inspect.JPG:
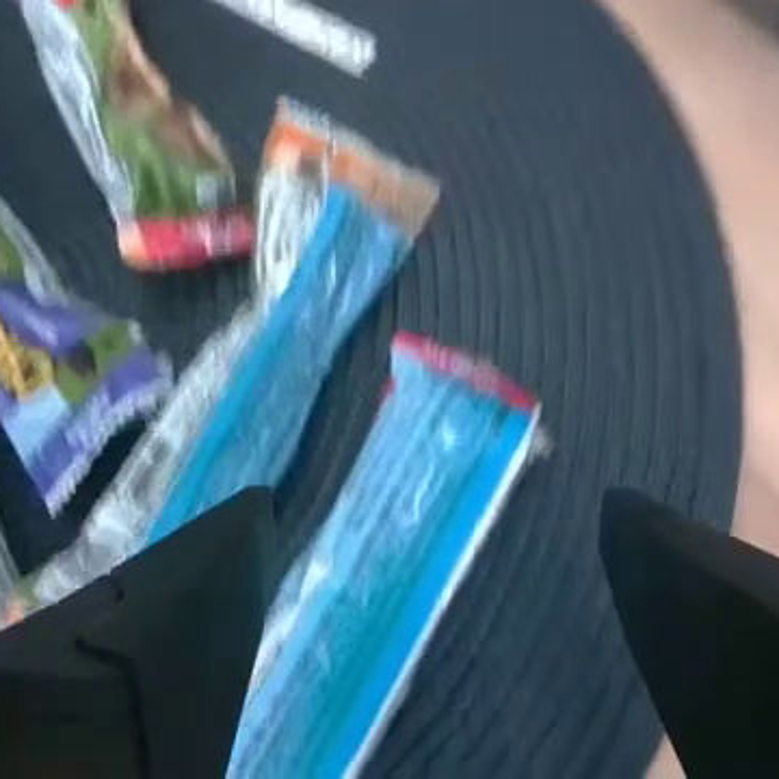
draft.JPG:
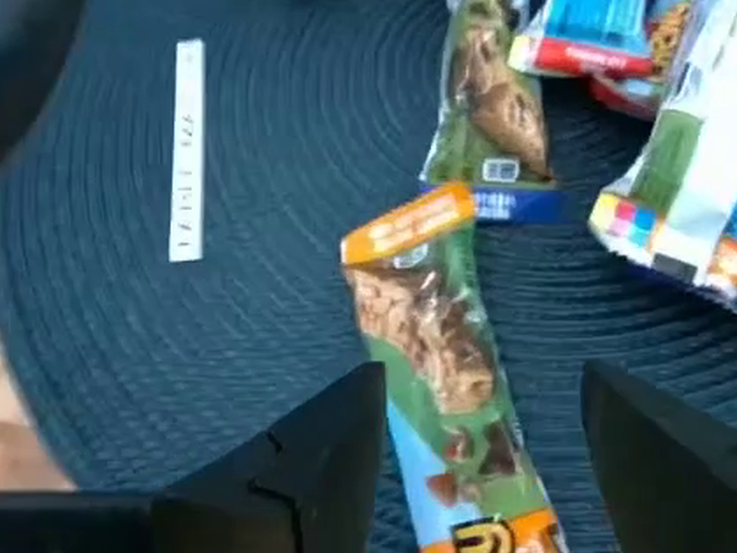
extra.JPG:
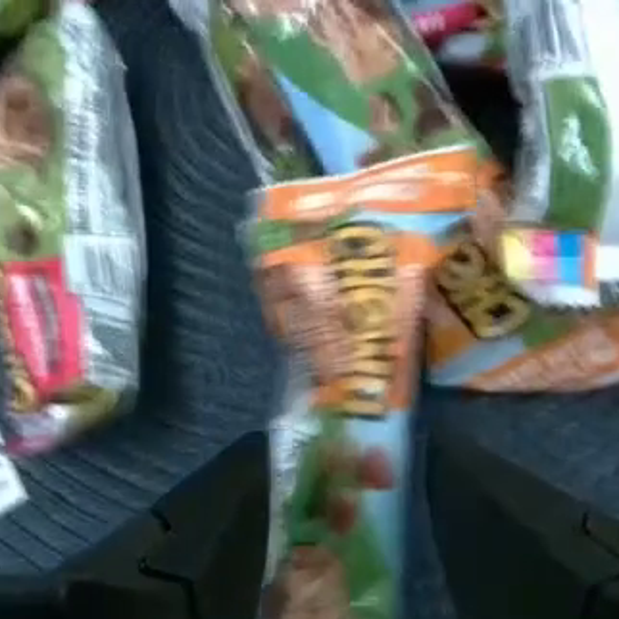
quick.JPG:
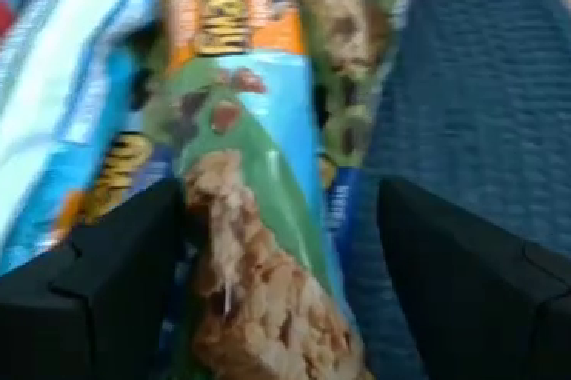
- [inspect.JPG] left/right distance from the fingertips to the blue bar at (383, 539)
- left 8 millimeters
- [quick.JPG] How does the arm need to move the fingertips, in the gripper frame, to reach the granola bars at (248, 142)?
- left 8 millimeters, up 17 millimeters and back 6 millimeters
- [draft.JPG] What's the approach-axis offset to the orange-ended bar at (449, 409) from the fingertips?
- 16 millimeters
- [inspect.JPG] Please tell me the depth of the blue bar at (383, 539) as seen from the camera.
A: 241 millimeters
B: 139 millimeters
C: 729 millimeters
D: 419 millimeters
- B
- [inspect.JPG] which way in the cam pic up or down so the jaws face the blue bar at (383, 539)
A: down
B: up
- A
